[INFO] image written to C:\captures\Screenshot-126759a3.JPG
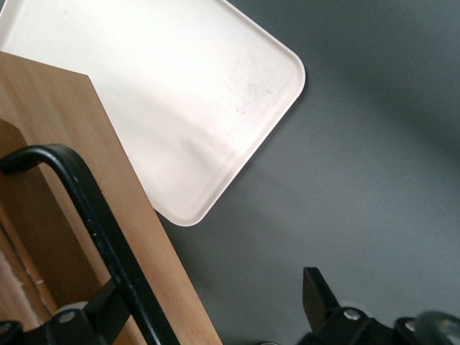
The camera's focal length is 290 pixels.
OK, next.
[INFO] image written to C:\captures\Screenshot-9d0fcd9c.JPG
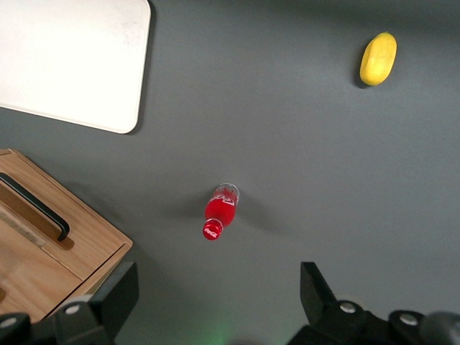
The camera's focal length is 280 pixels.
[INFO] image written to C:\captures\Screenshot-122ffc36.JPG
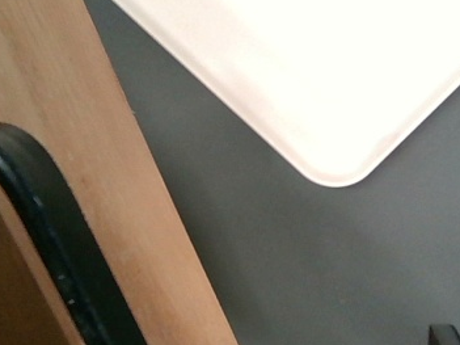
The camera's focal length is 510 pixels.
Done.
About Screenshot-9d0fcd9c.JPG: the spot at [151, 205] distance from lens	24 inches
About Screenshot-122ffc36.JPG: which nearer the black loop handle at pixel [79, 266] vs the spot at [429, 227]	the black loop handle at pixel [79, 266]
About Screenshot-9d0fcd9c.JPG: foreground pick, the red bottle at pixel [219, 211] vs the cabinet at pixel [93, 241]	the red bottle
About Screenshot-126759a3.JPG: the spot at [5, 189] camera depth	5 inches
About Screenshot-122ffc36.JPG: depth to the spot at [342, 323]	17 inches
